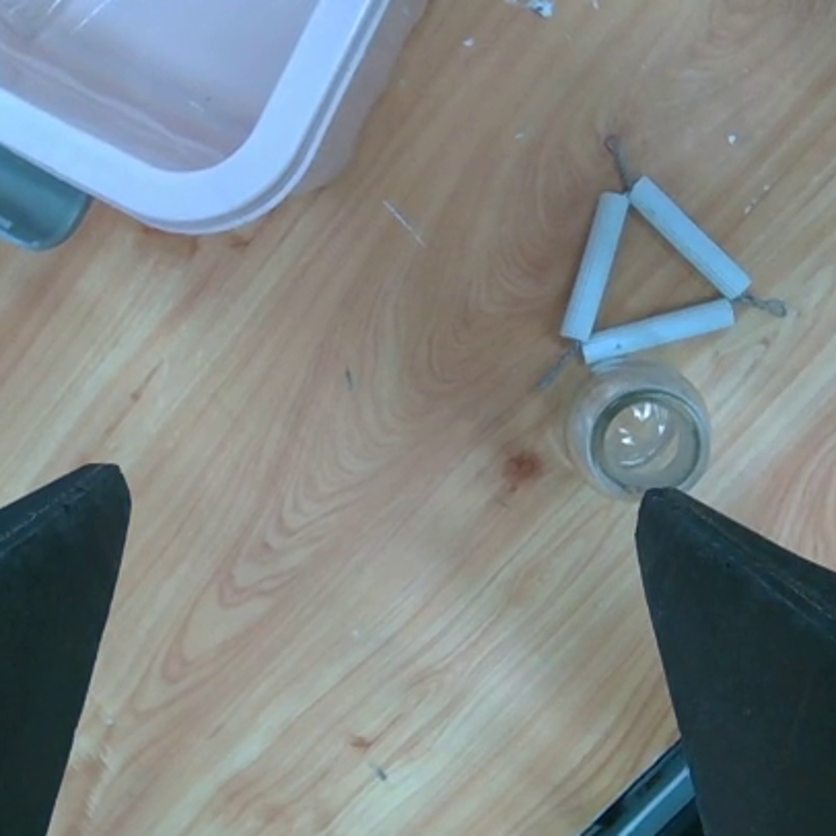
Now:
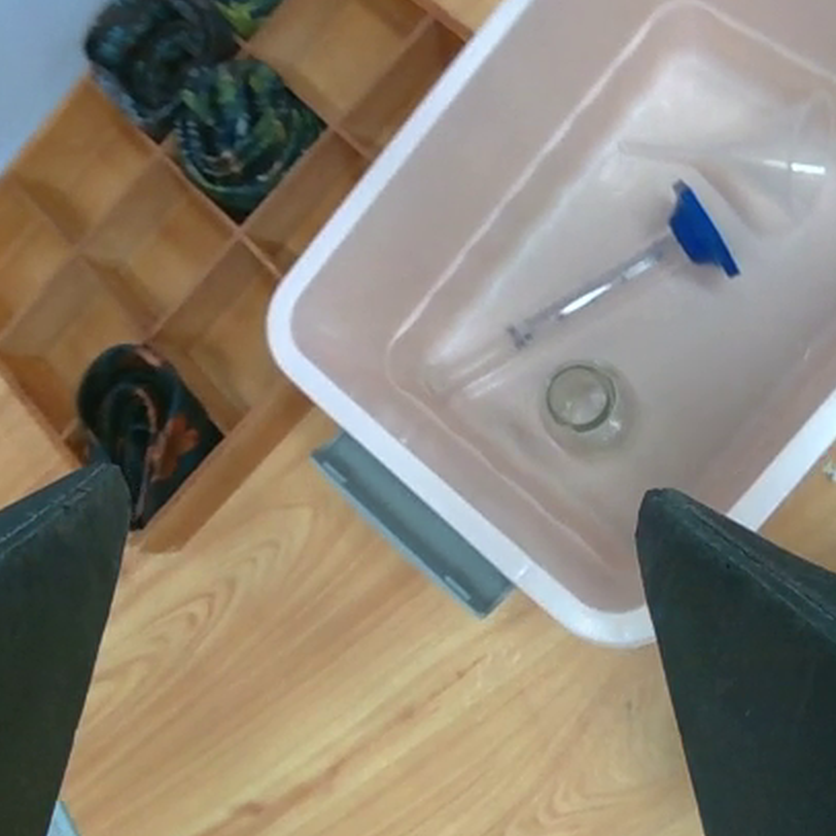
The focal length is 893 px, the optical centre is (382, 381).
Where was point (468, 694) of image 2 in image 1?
[150, 418]
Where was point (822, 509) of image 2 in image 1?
[537, 57]
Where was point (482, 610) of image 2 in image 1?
[34, 238]
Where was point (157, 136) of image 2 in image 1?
out of view
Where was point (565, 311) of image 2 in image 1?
out of view
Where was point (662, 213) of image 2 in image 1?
out of view
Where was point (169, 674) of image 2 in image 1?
out of view
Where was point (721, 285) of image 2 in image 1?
out of view
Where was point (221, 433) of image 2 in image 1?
out of view
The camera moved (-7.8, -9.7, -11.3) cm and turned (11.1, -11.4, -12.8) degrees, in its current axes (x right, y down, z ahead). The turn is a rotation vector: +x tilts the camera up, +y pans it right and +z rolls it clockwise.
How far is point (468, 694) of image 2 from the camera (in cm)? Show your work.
Same point in image 1: (150, 418)
Lens distortion: small
Without the rotation = (150, 418) rotated by (-11.1, 11.4, 12.8) degrees = (307, 557)
Parallax in x = 307 - 468 = -161 px
Pixels from centre = 307 - 382 = -75 px
Depth = (focal length * move right - pixels from centre * move ahead) / parallax = (893 * (-7.8) - (-75) * (-11.3)) / (-161) = (-6965.4 - 847.5) / (-161) = -7812.9 / (-161) = 48.5 cm
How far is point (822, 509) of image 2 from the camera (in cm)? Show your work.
Same point in image 1: (537, 57)
Lens distortion: small
Without the rotation = (537, 57) rotated by (-11.1, 11.4, 12.8) degrees = (768, 290)
Parallax in y = 290 - 509 = -219 px
Pixels from centre = 290 - 381 = -91 px
Depth = (focal length * move down - pixels from centre * move ahead) / parallax = (893 * (-9.7) - (-91) * (-11.3)) / (-219) = (-8662.1 - 1028.3) / (-219) = -9690.4 / (-219) = 44.2 cm
